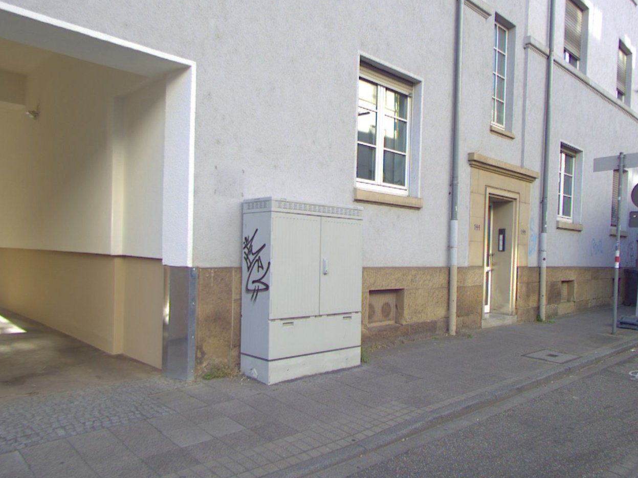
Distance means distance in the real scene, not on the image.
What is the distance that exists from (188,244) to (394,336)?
352 centimetres

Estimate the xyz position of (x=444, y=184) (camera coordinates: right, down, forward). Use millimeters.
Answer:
(2043, -844, 8276)

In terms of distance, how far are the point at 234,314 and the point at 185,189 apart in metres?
1.36

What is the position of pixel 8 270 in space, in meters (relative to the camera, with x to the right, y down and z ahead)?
(-6.22, 0.60, 10.08)

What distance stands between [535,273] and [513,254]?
0.91 meters

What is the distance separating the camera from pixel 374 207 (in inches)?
278

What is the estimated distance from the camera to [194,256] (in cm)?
512

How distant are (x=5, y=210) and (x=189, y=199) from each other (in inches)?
273

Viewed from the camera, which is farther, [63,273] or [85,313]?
[63,273]

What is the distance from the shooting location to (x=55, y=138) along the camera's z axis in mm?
7789

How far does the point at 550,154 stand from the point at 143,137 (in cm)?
847

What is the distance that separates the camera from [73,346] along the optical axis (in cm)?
650

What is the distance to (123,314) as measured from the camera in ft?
20.7

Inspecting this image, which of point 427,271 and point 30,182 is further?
point 30,182

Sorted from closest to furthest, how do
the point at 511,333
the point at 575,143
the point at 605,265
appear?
the point at 511,333
the point at 575,143
the point at 605,265

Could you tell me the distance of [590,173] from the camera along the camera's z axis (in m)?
12.7

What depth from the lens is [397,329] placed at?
737 centimetres

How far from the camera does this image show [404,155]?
7.98 meters

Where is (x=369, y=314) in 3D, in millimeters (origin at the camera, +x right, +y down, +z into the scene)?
(716, 1037, 7210)

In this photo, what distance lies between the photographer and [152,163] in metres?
5.66

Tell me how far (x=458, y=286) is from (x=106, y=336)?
17.7 ft

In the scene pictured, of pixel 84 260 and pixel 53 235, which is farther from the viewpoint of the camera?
pixel 53 235

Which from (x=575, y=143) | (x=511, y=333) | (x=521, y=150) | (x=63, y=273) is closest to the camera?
(x=63, y=273)
